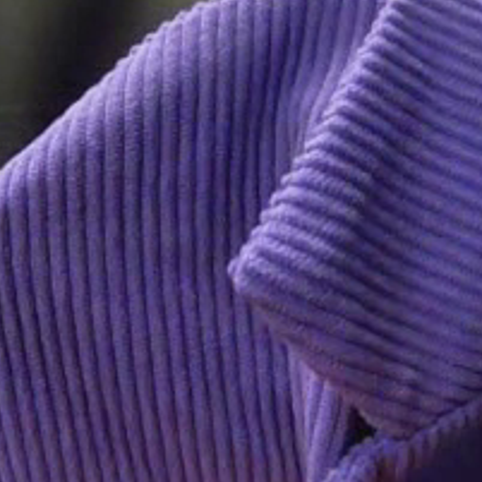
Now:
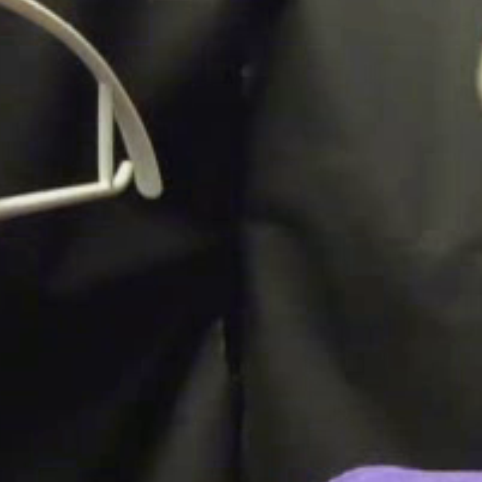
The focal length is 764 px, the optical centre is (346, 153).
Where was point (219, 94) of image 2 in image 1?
hidden
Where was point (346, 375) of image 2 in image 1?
hidden
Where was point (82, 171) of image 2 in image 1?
hidden
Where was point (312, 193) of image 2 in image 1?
hidden
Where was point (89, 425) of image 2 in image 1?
hidden
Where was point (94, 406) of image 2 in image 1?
hidden
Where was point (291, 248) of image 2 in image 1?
hidden
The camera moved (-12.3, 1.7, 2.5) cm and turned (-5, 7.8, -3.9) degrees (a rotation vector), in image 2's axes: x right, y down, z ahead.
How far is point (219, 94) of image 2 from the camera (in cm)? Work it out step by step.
Same point in image 1: hidden, so can't triangulate
Depth ≈ 63.6 cm
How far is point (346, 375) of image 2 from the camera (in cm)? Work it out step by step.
Same point in image 1: hidden, so can't triangulate
Depth ≈ 68.6 cm
